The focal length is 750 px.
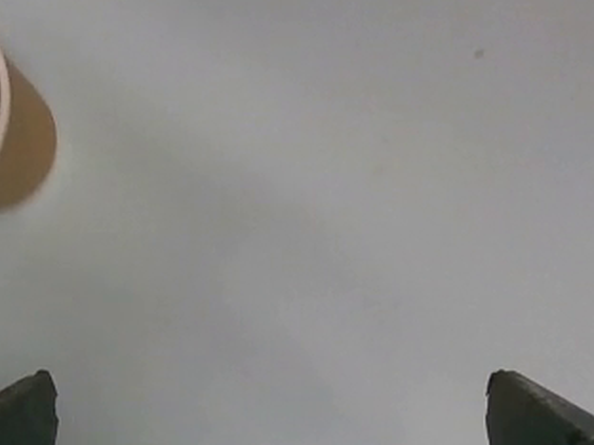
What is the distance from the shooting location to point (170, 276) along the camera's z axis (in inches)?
13.74

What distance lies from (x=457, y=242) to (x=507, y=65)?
0.084 m

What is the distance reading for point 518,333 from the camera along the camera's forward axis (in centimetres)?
34.1

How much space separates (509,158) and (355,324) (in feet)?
0.341

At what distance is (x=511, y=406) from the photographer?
5.17 inches

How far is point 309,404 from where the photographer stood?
13.44 inches

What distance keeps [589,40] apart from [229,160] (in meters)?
0.174

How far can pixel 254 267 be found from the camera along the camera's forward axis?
348 millimetres

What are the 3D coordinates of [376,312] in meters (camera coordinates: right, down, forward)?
(0.036, 0.042, 0.344)

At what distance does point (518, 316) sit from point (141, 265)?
17.7 centimetres

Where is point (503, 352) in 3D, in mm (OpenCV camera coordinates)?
(95, 60, 341)

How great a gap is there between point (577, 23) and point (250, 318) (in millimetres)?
202

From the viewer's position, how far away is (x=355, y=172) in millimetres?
351

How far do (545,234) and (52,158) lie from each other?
0.754 ft

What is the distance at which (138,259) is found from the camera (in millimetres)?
350

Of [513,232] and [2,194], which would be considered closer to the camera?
[2,194]

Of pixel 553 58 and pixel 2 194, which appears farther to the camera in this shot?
pixel 553 58

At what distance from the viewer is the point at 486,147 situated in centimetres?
35.0

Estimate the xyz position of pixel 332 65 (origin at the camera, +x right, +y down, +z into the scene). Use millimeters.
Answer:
(16, -72, 356)

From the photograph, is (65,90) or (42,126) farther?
(65,90)

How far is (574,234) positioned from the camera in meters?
0.345
